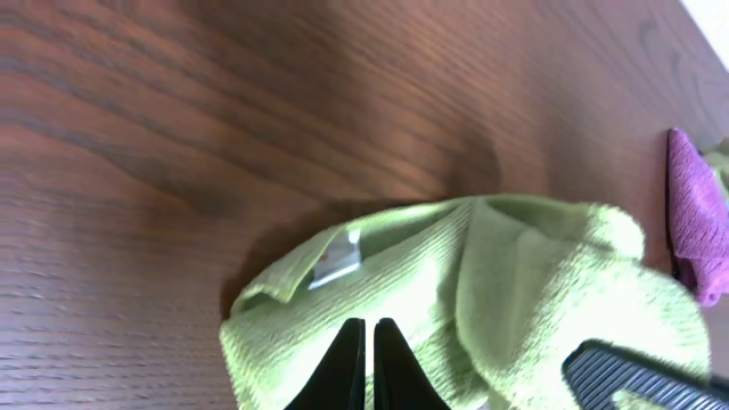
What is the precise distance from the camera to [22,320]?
0.112 meters

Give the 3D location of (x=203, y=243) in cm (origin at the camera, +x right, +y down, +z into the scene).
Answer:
(-6.3, 1.4, 14.1)

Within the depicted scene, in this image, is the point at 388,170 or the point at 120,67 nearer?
the point at 120,67

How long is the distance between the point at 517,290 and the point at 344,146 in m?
0.099

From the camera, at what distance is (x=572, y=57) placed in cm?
30.3

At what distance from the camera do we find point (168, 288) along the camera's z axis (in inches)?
5.29

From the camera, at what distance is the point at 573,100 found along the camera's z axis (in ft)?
0.996

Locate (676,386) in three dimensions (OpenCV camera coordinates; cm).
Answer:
(9.2, 5.4, 10.9)

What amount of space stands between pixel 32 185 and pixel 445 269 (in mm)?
153

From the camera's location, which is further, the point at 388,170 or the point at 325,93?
the point at 388,170

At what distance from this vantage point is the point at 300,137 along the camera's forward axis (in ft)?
0.539

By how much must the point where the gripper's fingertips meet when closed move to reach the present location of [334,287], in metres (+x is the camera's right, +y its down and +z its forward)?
(-0.012, -0.002, 0.048)

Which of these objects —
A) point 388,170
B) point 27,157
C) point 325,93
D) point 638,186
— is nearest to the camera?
point 27,157

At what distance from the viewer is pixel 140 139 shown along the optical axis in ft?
0.423

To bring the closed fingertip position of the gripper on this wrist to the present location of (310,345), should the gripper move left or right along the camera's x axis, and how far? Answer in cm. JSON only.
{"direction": "left", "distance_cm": 1.9}

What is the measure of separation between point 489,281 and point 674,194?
0.389 meters

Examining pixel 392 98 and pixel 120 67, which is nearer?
pixel 120 67

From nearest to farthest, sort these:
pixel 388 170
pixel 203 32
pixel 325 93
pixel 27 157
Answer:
pixel 27 157, pixel 203 32, pixel 325 93, pixel 388 170

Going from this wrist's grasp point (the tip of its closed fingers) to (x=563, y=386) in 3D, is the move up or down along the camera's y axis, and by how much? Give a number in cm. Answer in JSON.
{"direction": "down", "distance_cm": 2.6}

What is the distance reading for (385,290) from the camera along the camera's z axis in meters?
0.148

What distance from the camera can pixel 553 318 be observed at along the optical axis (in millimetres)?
119

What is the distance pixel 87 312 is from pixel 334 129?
0.118 metres

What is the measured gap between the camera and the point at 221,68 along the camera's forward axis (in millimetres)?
145

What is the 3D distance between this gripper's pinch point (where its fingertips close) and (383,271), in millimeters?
58

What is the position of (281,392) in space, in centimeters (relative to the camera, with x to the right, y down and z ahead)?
(-2.8, 6.2, 12.2)

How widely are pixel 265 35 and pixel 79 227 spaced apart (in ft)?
0.329

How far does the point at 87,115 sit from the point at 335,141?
9.5cm
